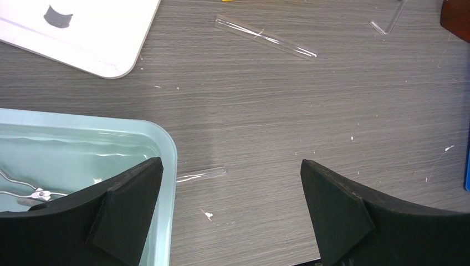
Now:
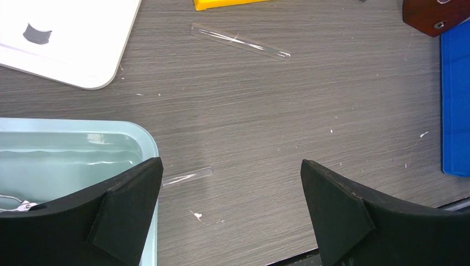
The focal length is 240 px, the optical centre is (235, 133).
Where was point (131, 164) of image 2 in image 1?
[145, 158]
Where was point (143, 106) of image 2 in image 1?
[160, 99]
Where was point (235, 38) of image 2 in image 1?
[260, 33]
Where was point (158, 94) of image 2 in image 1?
[177, 87]
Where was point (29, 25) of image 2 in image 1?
[50, 7]
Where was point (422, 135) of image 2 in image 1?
[447, 149]
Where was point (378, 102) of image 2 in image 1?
[404, 111]
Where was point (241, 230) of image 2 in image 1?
[251, 233]
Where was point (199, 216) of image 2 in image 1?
[209, 216]
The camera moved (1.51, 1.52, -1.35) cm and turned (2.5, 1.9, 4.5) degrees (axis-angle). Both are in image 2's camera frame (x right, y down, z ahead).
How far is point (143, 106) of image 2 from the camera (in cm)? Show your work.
In image 1: (160, 99)
Lens distortion: small
Without the rotation = (160, 99) rotated by (-2.5, -1.9, -4.5) degrees = (149, 116)
Disparity in y = 116 - 106 = 10 px
Pixels from centre = 116 - 133 = -17 px
Depth = (focal length * move down - pixels from centre * move ahead) / disparity = (240 * 1.52 - (-17) * (-1.35)) / 10 = (364.8 - 22.95) / 10 = 341.85 / 10 = 34.2 cm
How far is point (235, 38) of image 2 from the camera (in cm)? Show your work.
In image 1: (260, 33)
Lens distortion: small
Without the rotation = (260, 33) rotated by (-2.5, -1.9, -4.5) degrees = (244, 44)
Disparity in x = 244 - 235 = 9 px, too small to triangulate
Depth by eye: about 40.9 cm
